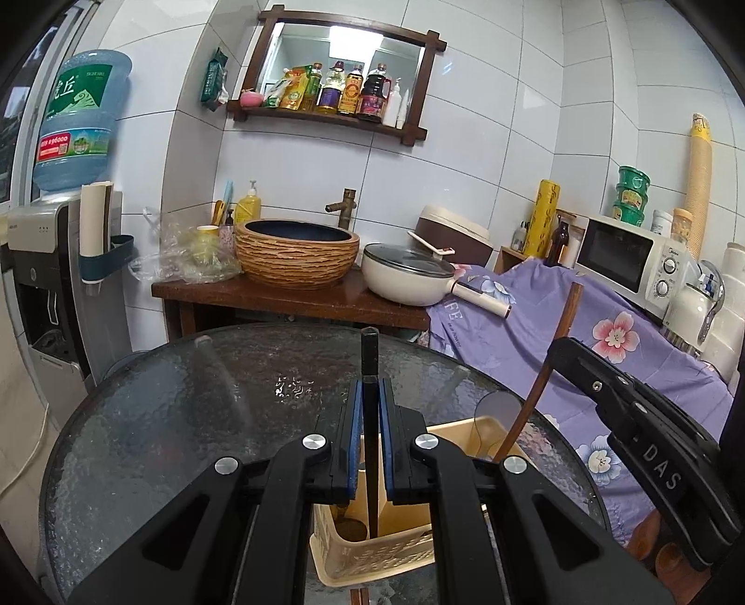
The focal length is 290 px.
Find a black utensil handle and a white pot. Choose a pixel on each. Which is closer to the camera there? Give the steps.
Black utensil handle: at (370, 354), depth ≈ 11.2 cm
White pot: at (405, 277), depth ≈ 74.4 cm
Depths: 11.2 < 74.4
Answer: black utensil handle
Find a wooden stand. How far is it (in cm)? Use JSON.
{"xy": [289, 298], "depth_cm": 70.6}
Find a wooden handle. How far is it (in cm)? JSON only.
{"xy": [546, 372], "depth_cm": 13.5}
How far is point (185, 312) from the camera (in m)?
0.680
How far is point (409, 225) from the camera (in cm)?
113.2
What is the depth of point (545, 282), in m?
0.906
